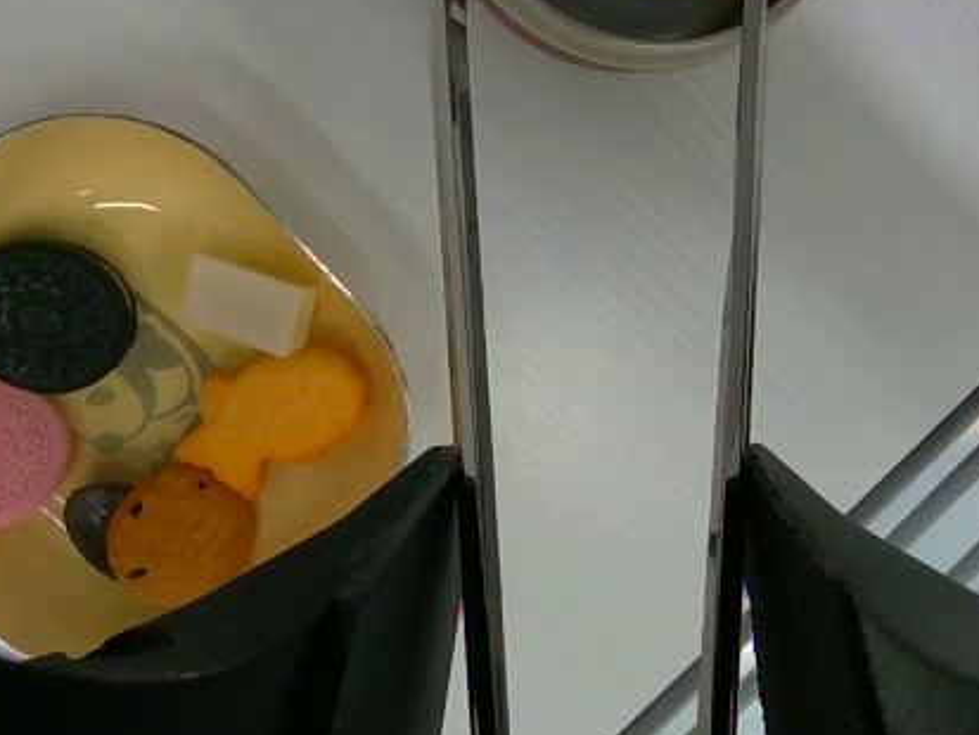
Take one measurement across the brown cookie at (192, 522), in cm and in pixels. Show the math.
Physical size ≈ 3.9 cm
Edges: (141, 594), (222, 483)
Size in the image = √((222 - 141)² + (594 - 483)²) = 137 px
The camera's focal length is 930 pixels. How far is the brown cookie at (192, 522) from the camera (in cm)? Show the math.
Distance from the camera = focal length · physical size / size in the image = 930 · 3.9 / 137 = 26.5 cm
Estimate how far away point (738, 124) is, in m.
0.295
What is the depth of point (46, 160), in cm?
24.9
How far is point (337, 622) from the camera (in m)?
0.082
